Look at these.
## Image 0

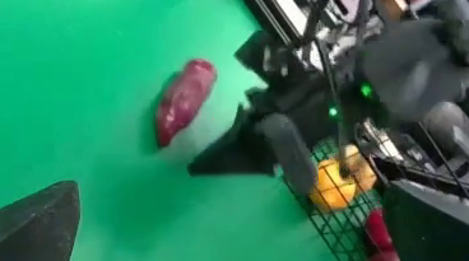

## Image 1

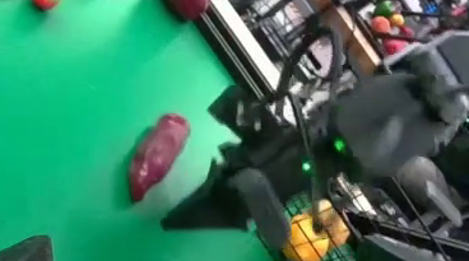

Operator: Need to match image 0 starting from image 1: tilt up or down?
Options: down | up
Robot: down
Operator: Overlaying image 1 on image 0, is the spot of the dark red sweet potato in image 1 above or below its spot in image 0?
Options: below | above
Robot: below
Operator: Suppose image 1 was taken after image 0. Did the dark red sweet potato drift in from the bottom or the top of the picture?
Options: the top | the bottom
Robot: the top
